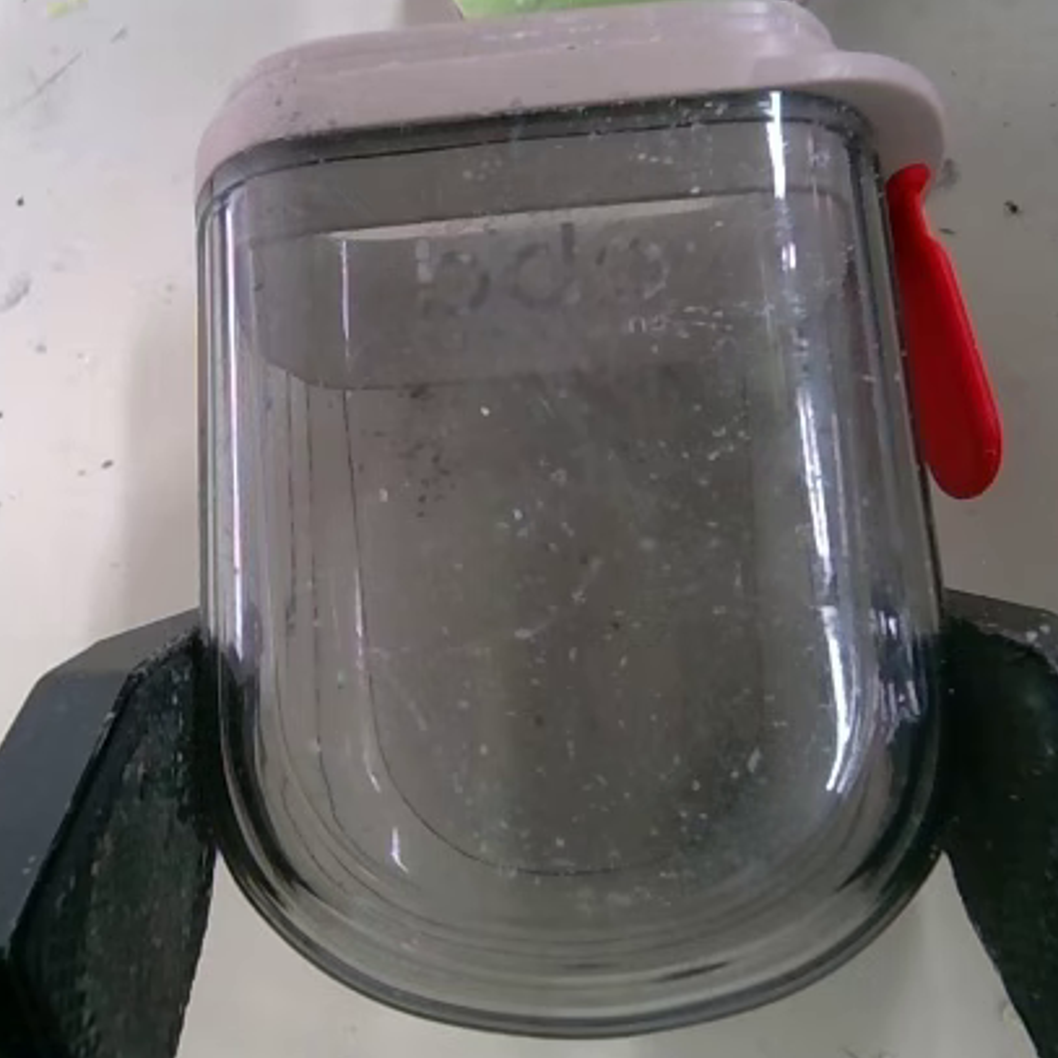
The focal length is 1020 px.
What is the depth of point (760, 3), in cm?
9.0
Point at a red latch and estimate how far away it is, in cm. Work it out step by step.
Pixel: (944, 365)
Edge pixels: (896, 176), (977, 498)
Span in the image = sqrt((977 - 896)^2 + (498 - 176)^2) = 332 px
True span ≈ 3.2 cm
Depth = focal length * true span / span in the image = 1020 * 3.2 / 332 = 9.8 cm
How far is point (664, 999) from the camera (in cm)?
8.1
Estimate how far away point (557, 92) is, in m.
0.089
